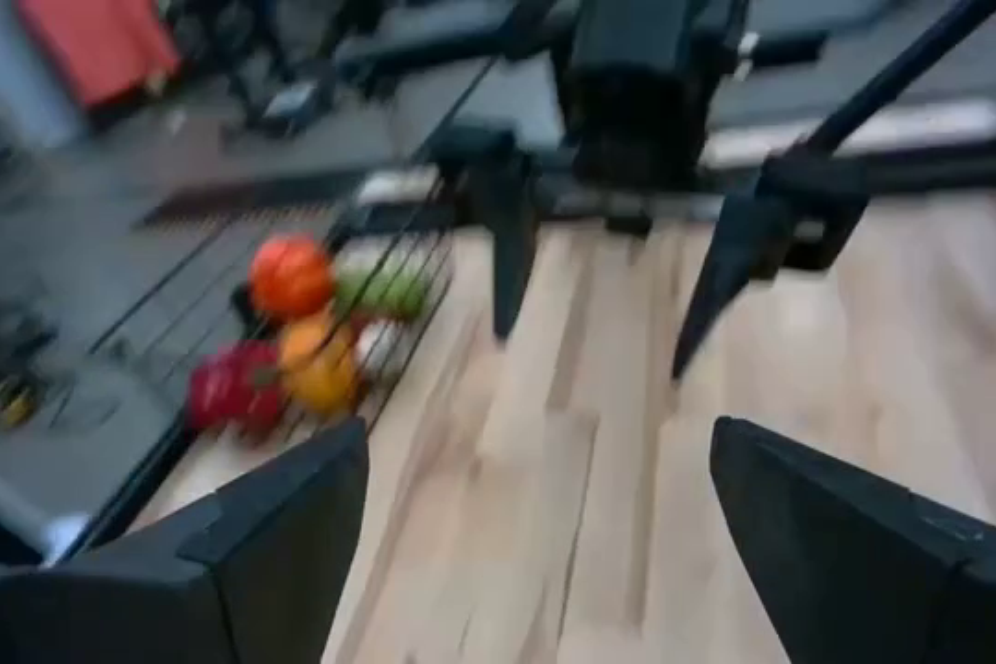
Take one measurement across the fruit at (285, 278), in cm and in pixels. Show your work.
Actual size ≈ 8.0 cm
Edges: (249, 278), (331, 278)
Size in the image = 331 - 249 = 82 px
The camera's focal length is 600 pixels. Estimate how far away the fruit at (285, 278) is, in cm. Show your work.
Distance from the camera = focal length * actual size / size in the image = 600 * 8.0 / 82 = 58.5 cm
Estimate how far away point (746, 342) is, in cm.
46.4
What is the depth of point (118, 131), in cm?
523.9
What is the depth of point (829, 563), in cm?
7.5
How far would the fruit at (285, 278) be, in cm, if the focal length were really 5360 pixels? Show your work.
Distance from the camera = focal length * actual size / size in the image = 5360 * 8.0 / 82 = 522.9 cm
